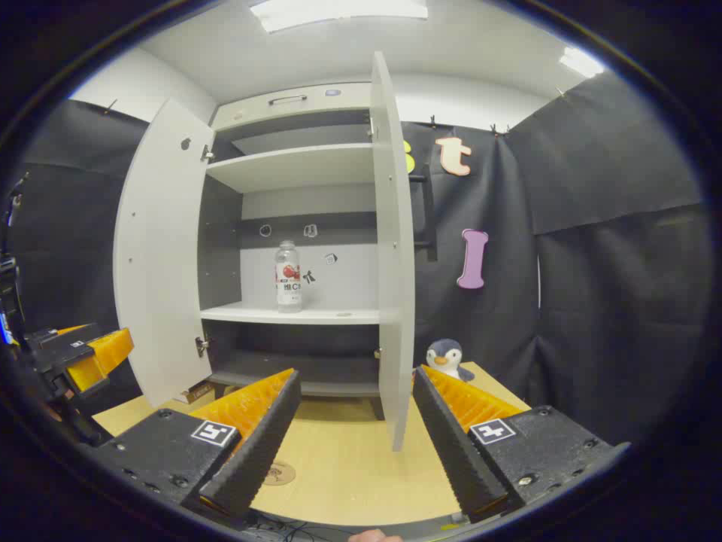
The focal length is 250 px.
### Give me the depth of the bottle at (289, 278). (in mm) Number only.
574

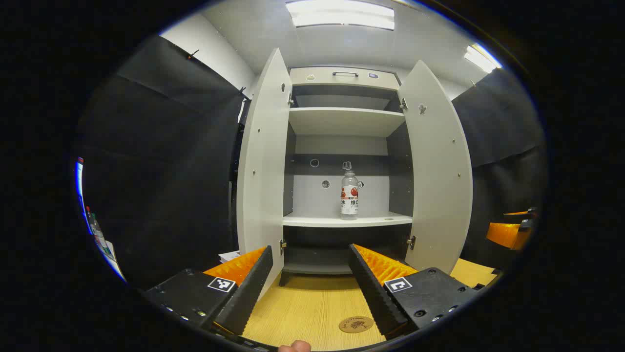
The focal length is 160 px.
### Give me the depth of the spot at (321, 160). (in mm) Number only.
749

